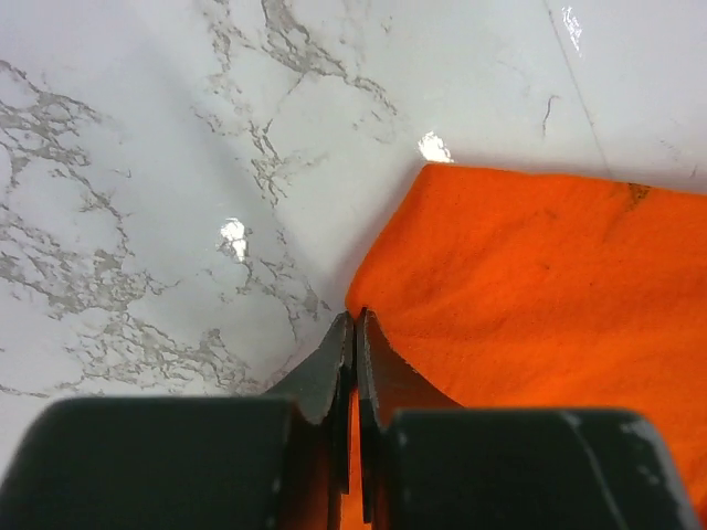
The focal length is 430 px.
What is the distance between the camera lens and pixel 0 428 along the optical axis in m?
0.147

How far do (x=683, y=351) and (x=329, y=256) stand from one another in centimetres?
14.6

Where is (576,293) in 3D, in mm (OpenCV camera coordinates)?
(78, 10, 156)

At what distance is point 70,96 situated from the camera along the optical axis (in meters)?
0.119

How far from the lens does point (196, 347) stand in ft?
0.484

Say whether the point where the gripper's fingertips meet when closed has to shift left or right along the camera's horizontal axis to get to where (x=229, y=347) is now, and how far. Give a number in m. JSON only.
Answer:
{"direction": "left", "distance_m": 0.043}

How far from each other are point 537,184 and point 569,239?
24 millimetres

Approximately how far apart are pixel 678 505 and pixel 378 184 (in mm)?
118

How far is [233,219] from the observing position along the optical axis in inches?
5.35

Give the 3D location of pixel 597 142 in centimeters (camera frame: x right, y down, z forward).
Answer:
(8.0, -4.2, 14.4)

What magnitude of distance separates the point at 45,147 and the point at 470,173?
4.99 inches

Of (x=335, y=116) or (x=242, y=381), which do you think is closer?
(x=335, y=116)

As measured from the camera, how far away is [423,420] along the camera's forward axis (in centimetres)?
3.3

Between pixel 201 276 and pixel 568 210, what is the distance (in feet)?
0.409

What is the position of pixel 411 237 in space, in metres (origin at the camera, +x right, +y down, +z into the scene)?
(0.017, -0.009, 0.143)

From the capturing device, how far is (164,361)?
0.148m

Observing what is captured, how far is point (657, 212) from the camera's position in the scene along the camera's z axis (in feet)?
0.496

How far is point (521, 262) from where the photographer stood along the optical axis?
15.0cm

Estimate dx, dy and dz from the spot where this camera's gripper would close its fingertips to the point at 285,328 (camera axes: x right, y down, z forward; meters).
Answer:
(-0.024, 0.003, 0.001)

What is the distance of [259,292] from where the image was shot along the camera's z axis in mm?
144

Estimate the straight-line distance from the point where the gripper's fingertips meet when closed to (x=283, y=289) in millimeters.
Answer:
27

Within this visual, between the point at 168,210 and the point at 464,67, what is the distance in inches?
3.95

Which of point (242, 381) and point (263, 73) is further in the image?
point (242, 381)

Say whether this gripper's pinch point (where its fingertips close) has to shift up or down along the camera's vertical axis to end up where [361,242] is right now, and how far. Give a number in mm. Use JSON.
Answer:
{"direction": "up", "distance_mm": 27}
